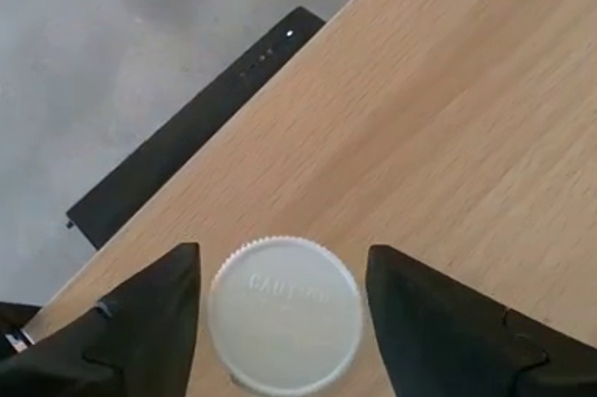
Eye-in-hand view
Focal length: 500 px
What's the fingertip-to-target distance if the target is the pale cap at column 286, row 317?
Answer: 2.9 cm.
